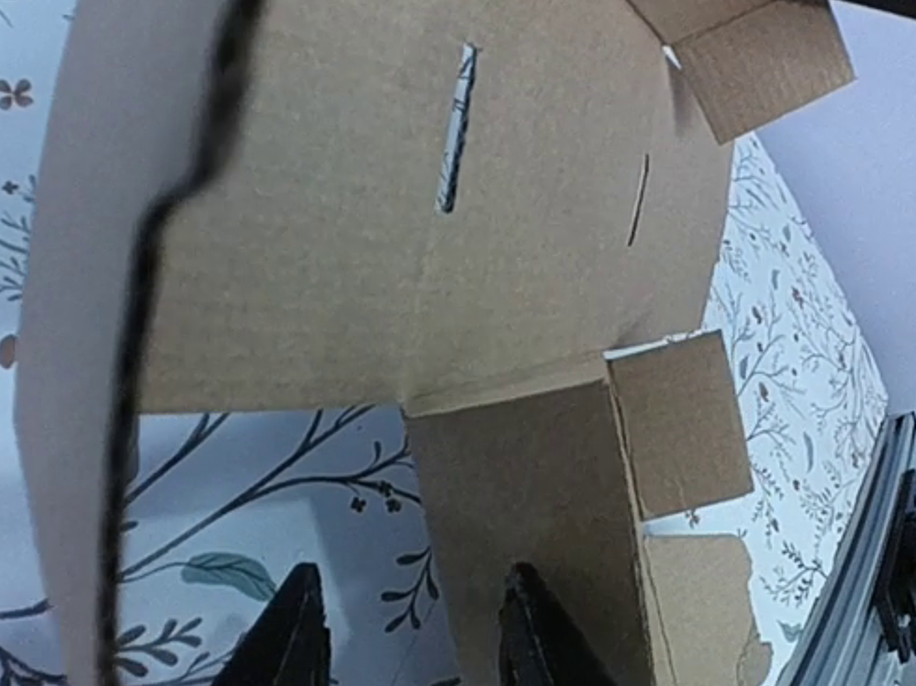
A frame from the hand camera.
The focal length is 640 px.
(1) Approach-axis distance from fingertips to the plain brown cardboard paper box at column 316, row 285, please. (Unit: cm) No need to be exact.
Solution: 2
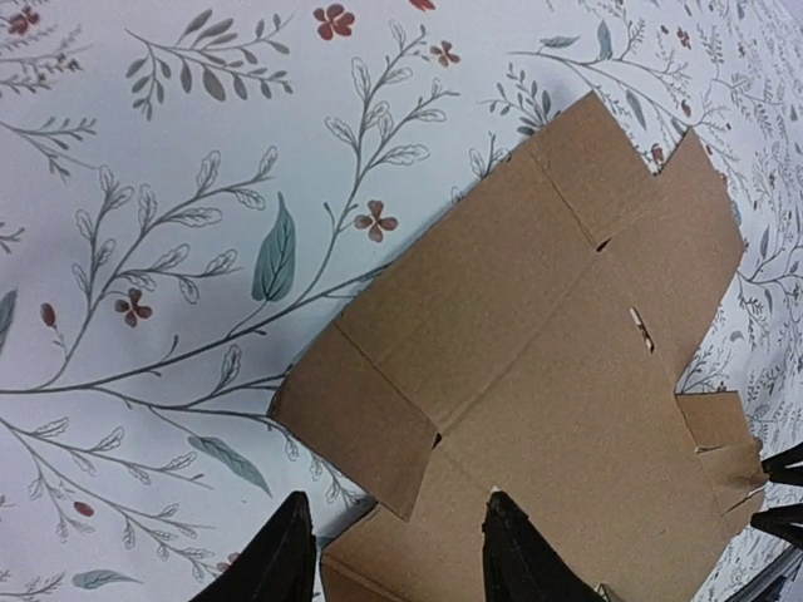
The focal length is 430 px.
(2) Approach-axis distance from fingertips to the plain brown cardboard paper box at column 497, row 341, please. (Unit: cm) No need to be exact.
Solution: 8
